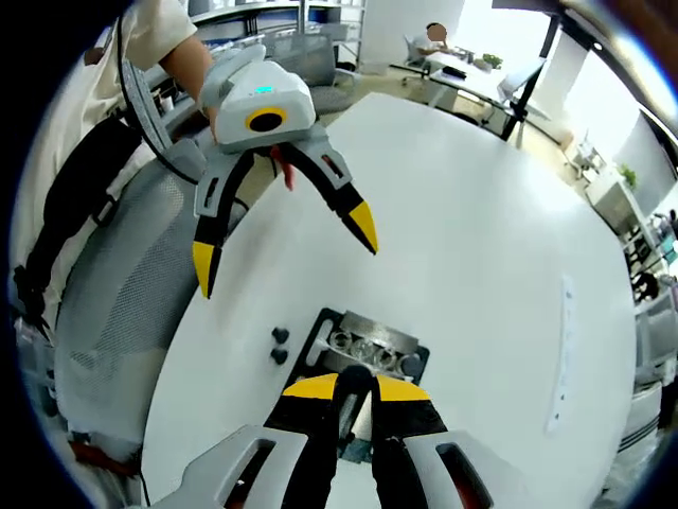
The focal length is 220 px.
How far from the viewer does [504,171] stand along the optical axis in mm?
414

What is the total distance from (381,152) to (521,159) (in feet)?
1.522

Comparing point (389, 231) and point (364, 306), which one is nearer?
point (364, 306)

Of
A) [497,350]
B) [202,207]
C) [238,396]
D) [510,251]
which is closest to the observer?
[202,207]

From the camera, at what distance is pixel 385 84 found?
8.368 ft

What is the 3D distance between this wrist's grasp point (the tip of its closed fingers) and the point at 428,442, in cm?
7.9

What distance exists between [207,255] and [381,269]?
0.204 metres

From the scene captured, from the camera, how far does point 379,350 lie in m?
0.200

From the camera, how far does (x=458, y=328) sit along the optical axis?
0.256 metres

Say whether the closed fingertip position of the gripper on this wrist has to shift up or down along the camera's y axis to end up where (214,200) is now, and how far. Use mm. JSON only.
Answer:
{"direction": "up", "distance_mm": 118}

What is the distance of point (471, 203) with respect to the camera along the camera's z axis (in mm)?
350

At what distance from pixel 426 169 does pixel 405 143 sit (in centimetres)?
8.7

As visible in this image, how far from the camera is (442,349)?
244 millimetres

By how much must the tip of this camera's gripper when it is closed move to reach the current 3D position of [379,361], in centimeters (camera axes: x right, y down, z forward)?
(2.4, 2.3, 6.8)

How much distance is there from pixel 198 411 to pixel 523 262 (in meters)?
0.540

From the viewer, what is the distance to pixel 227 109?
9.8 cm

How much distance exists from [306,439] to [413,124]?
60.1 centimetres

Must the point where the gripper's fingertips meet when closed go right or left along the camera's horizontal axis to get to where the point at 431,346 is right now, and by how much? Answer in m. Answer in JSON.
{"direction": "right", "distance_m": 0.095}

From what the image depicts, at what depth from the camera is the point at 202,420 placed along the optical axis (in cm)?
18.7

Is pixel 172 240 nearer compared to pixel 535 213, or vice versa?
pixel 172 240

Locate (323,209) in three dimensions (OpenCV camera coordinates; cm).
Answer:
(-3.8, -8.7, 32.1)

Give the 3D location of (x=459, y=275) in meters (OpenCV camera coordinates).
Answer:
(0.154, 0.009, 0.288)

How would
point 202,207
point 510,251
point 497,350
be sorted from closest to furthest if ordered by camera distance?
point 202,207
point 497,350
point 510,251

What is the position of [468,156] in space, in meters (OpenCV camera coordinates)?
(0.276, -0.259, 0.418)

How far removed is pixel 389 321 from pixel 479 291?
142 mm

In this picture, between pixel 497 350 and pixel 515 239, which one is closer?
pixel 497 350

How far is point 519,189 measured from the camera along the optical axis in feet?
1.283
